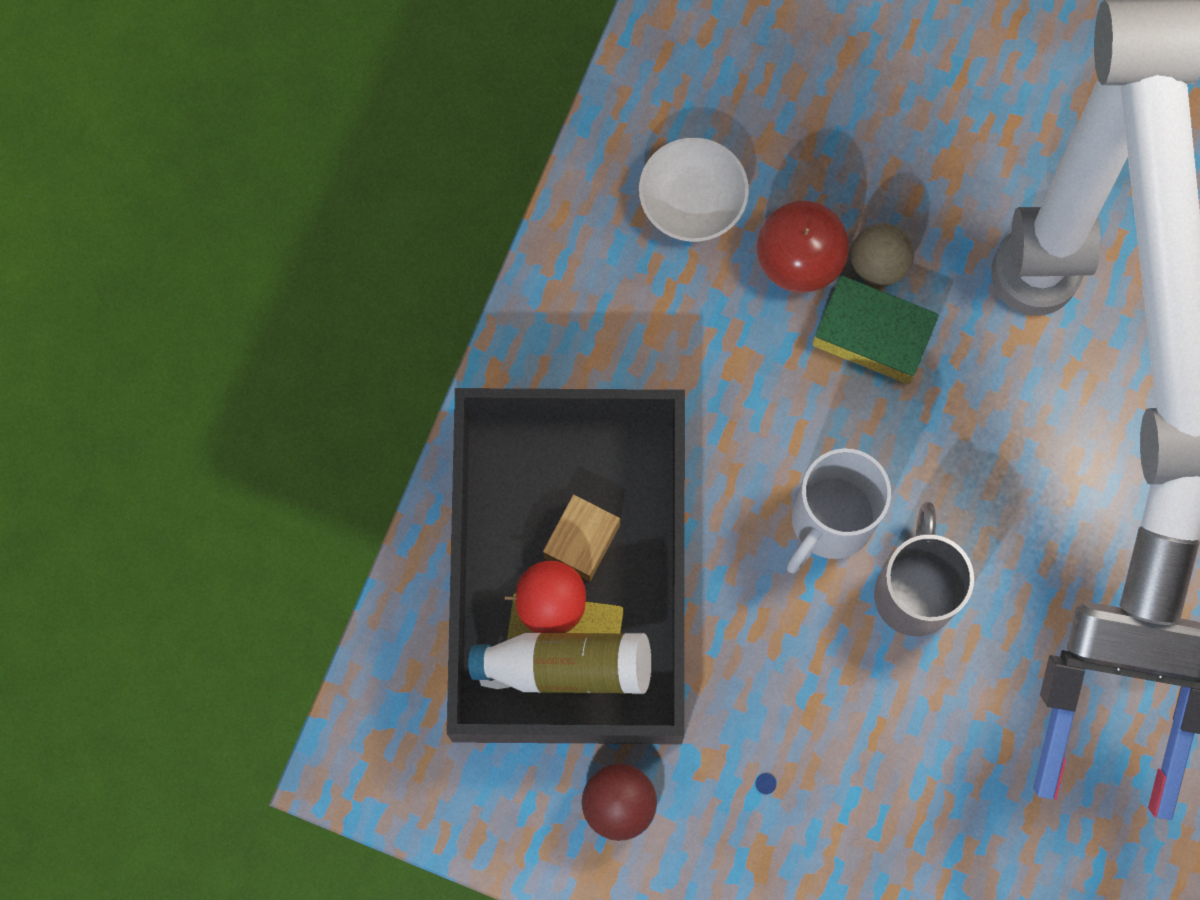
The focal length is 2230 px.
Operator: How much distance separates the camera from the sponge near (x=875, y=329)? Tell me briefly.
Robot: Roughly 6.5 feet.
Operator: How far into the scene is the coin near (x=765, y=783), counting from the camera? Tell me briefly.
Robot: 6.3 feet from the camera.
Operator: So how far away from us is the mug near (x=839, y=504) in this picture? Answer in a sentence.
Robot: The camera is 6.5 feet from the mug near (x=839, y=504).
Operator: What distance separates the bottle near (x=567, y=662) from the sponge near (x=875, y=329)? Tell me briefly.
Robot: 1.4 feet or so.
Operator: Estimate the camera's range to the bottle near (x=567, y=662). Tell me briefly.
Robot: 6.1 feet.
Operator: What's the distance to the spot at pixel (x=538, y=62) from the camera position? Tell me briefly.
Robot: Maybe 9.9 feet.
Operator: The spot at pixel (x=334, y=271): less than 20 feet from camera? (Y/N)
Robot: Y.
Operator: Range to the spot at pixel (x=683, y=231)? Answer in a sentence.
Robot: Its depth is about 6.7 feet.
